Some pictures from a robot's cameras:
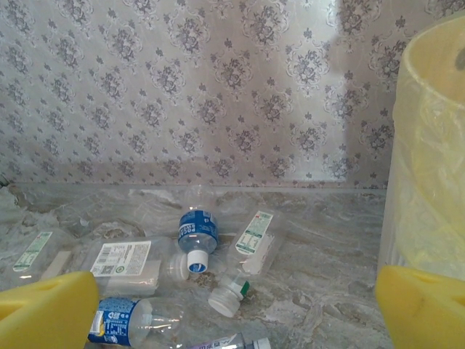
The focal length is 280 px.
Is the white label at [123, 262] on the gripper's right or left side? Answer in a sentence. I'd say left.
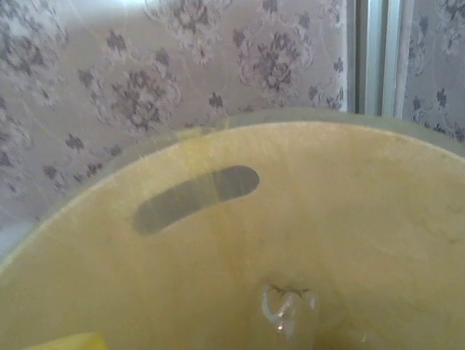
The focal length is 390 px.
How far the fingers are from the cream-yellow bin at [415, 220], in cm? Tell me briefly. About 17.2 centimetres from the cream-yellow bin at [415, 220].
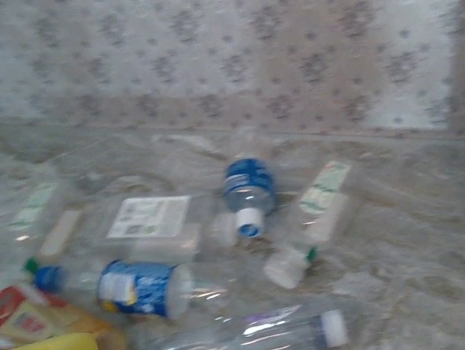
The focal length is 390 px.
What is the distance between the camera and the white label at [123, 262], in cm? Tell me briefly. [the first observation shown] Approximately 42.4 centimetres.
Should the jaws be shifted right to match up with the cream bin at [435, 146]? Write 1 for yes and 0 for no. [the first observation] 1
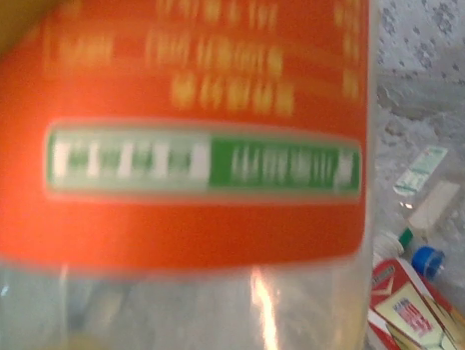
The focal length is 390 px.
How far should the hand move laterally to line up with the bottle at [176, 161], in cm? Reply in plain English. 1.2 centimetres to the left to line up with the bottle at [176, 161].
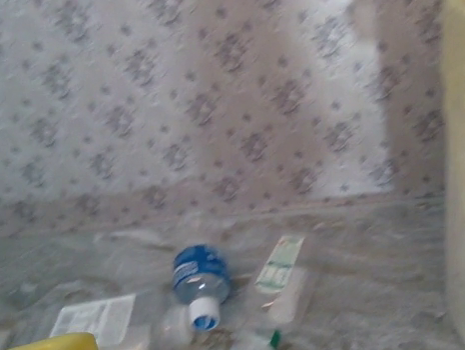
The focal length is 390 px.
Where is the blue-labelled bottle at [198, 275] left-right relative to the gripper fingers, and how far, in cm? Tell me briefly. Approximately 9.6 centimetres to the left.
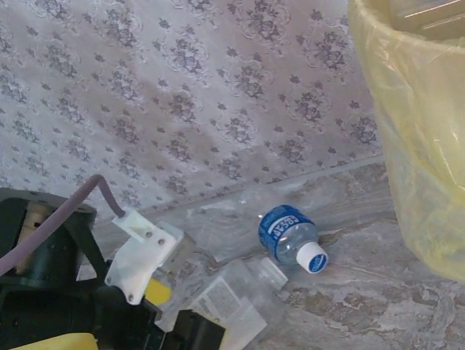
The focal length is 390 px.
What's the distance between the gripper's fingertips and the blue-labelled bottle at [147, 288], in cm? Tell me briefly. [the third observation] Around 32.9 centimetres to the blue-labelled bottle at [147, 288].
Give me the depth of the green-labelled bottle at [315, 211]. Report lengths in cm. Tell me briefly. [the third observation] Roughly 41.9 centimetres from the viewpoint.
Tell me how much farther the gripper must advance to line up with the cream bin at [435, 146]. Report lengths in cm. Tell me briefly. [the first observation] About 9.4 centimetres along the axis.
